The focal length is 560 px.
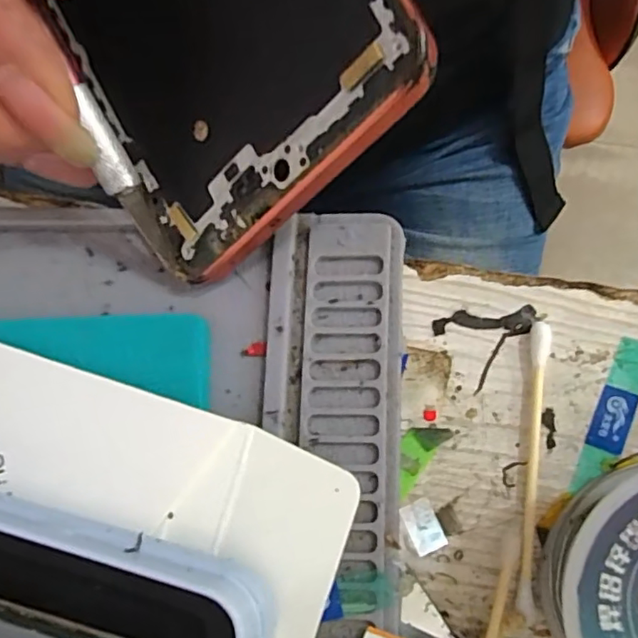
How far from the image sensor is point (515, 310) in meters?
0.132

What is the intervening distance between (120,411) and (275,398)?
34 mm

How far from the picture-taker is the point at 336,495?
0.362ft

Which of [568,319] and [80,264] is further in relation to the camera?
[80,264]

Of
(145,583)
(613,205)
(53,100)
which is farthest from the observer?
(613,205)

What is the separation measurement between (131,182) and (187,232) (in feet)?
0.049

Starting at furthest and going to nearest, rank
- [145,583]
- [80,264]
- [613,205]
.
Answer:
[613,205] → [80,264] → [145,583]

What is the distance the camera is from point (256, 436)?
0.396 ft

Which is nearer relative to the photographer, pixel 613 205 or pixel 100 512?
pixel 100 512

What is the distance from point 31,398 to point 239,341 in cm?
4.8

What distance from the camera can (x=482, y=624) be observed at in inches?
4.49

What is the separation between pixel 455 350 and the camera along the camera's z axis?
133mm

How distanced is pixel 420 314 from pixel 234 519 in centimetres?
6.5

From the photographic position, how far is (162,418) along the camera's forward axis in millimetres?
127

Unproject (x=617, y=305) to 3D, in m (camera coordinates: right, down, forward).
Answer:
(0.071, -0.003, 0.127)

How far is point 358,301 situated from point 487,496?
5.6 centimetres

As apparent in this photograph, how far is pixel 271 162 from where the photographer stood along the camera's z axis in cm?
12.9

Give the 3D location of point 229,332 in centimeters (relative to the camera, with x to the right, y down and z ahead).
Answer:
(-2.1, 0.5, 14.2)

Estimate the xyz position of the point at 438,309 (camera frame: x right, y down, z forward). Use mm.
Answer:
(30, -1, 137)

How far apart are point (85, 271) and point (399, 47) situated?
92 mm

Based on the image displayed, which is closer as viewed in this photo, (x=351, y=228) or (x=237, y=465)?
(x=237, y=465)

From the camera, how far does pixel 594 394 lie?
122 mm

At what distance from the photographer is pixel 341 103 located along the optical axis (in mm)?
118
